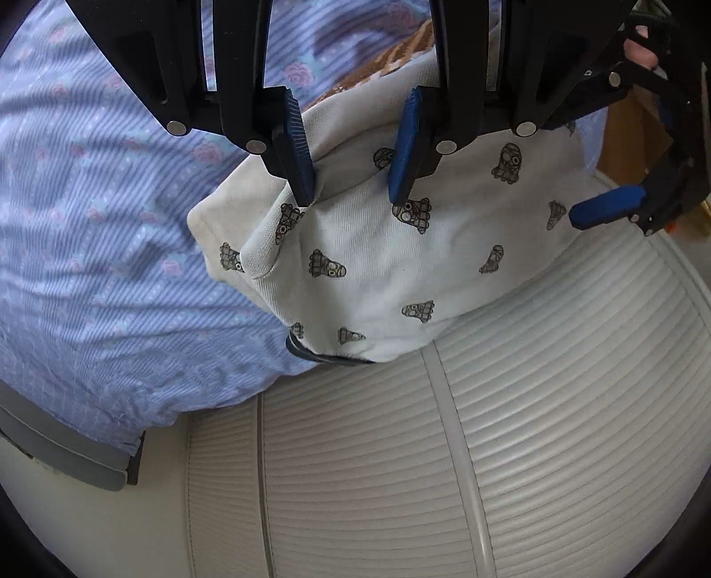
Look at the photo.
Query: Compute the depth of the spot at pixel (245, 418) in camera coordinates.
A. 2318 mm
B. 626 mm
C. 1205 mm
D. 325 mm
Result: C.
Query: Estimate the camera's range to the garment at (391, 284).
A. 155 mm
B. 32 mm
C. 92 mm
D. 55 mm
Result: A.
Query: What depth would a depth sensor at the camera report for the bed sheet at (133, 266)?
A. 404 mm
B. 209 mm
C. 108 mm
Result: B.
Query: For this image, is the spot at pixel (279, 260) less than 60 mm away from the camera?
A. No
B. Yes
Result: A.
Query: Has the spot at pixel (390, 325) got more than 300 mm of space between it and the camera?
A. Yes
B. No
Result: B.
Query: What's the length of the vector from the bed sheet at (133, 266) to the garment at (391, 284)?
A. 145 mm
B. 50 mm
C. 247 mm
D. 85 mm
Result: C.
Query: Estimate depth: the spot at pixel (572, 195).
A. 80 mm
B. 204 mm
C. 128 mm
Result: C.
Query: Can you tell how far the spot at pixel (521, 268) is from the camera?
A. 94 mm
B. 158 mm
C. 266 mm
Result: B.
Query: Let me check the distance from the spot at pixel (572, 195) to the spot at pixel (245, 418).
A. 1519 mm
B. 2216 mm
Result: A.
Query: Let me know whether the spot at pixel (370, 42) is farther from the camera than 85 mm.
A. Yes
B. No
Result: A.
